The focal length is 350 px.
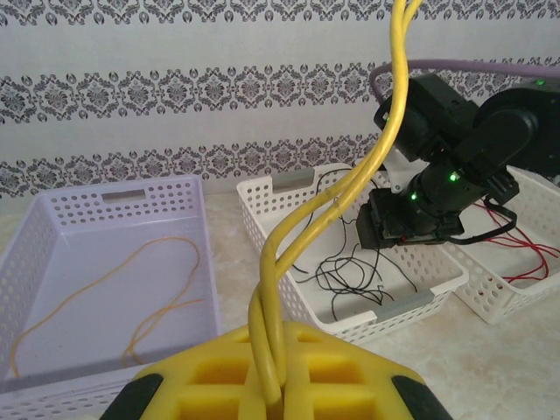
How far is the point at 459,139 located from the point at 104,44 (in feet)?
1.582

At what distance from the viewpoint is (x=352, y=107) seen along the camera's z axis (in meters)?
0.626

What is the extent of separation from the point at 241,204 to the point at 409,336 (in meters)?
0.300

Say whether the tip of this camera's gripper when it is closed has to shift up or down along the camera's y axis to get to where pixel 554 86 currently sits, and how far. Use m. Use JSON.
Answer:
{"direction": "up", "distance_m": 0.124}

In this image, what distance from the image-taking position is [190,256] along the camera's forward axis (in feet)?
1.761

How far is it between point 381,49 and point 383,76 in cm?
4.7

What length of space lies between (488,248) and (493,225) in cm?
7.0

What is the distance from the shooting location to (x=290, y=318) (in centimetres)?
44.6

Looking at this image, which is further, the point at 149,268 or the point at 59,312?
the point at 149,268

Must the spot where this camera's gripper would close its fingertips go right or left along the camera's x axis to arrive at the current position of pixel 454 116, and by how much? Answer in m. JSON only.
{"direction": "right", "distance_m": 0.155}

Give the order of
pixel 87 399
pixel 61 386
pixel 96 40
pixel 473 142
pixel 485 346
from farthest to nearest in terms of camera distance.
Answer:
pixel 96 40, pixel 485 346, pixel 87 399, pixel 61 386, pixel 473 142

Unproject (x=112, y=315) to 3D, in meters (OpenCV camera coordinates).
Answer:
(-0.213, 0.135, 0.450)

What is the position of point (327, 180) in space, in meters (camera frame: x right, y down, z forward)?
(0.095, -0.057, 0.612)

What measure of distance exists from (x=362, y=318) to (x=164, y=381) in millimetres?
330

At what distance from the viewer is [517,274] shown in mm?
518

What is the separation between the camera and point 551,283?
40.5 cm

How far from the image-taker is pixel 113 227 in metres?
0.585

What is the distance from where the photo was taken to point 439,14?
55.7 centimetres

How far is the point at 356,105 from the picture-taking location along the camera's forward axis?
626mm

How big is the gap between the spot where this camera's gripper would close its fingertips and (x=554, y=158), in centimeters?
24.8

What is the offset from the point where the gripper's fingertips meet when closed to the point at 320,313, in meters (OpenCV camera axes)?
(0.061, 0.100, 0.364)

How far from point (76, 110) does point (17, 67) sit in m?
0.088

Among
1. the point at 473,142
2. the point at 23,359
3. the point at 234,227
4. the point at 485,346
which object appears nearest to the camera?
the point at 473,142

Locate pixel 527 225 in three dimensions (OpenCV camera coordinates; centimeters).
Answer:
(44.6, 2.2, 60.0)

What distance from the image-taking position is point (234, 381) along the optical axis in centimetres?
7.4

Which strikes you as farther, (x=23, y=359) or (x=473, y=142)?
(x=23, y=359)
